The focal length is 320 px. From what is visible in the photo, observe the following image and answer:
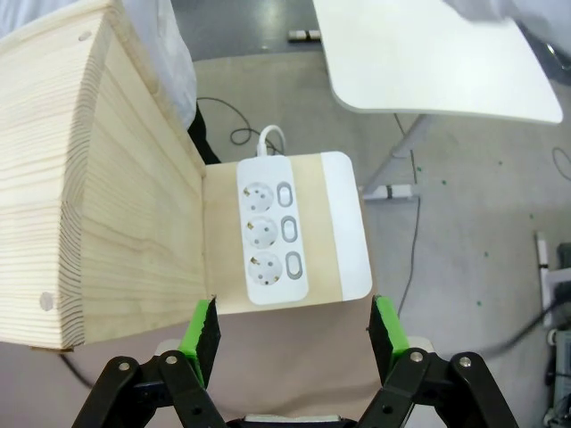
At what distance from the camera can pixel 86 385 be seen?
39.2cm

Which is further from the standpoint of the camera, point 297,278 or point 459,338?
point 459,338

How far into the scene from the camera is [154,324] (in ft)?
0.677

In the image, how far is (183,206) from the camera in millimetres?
317

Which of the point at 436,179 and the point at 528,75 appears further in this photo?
the point at 436,179

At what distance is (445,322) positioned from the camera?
128.8 cm

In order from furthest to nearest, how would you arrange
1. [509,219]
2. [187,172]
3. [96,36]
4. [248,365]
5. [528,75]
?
[509,219]
[528,75]
[248,365]
[187,172]
[96,36]

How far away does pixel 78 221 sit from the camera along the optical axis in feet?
0.410

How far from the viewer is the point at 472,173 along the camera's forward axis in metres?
1.453

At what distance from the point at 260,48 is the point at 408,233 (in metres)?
1.274

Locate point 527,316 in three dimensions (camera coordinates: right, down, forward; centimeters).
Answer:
(125.2, 49.9, 128.6)

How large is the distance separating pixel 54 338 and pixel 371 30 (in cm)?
69.5

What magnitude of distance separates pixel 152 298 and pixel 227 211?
0.704 ft

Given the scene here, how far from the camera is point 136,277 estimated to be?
18.6 cm

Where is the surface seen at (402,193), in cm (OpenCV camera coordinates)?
(52.5, -12.1, 138.9)

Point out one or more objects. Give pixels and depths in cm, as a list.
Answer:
- white side table [438, 62]: 55.8 cm
- white power strip [272, 231]: 36.6 cm

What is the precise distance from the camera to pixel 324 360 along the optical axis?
0.418m

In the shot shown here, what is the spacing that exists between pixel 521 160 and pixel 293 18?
1.608 metres
